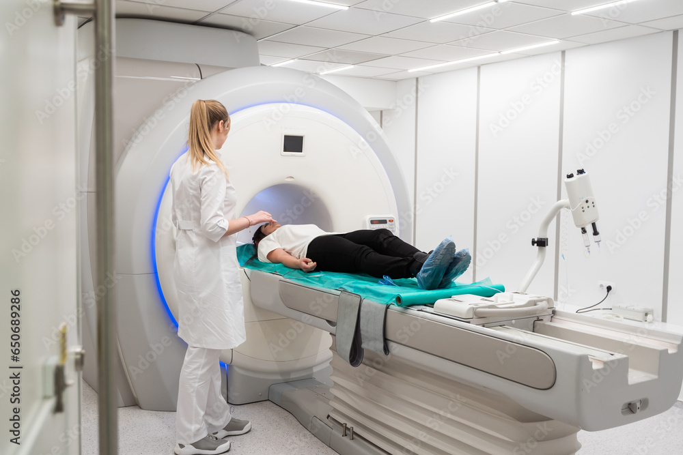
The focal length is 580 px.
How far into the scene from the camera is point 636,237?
145 inches

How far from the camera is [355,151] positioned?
3.12m

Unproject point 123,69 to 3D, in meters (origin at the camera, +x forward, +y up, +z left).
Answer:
(2.92, 0.79, 1.09)

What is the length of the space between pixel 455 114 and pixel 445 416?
140 inches

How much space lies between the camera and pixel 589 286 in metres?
3.94

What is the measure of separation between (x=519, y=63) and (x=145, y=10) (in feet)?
9.11

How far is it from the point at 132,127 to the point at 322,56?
1976 mm

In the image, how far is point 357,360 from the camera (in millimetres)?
2090

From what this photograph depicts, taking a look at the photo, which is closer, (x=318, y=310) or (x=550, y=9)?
(x=318, y=310)

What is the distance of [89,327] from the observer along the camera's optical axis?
290cm

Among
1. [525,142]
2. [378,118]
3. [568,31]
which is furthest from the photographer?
[378,118]

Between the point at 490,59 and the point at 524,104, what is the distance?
0.44 metres

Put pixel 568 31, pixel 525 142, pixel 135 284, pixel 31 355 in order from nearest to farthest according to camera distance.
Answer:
pixel 31 355 < pixel 135 284 < pixel 568 31 < pixel 525 142

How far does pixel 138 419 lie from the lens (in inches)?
108

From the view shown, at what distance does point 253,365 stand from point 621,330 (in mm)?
1725

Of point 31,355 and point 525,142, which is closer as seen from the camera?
point 31,355

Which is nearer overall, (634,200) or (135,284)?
(135,284)

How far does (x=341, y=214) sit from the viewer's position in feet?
10.1

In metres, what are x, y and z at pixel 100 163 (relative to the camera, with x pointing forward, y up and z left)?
(0.60, 0.07, 0.25)

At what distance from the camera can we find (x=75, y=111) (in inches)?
31.1

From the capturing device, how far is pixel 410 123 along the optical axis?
5531 mm

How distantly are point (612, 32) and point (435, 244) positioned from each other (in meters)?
2.32

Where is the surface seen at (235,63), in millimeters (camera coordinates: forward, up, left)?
(3295, 930, 600)
